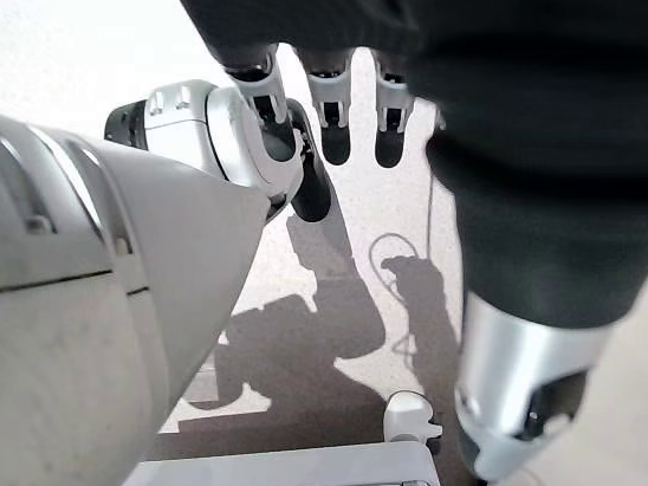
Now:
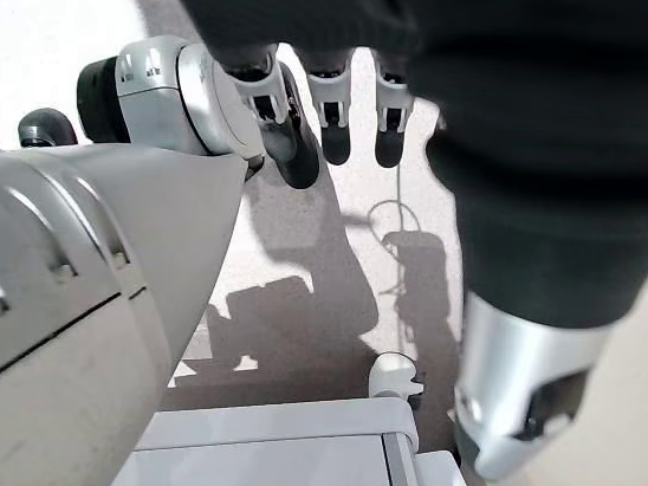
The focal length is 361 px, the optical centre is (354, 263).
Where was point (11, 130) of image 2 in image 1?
hidden
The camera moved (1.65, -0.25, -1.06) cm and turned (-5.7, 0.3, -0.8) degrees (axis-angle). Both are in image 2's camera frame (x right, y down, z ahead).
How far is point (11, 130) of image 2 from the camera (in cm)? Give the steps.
Match in image 1: hidden, so can't triangulate
Depth ≈ 56.4 cm
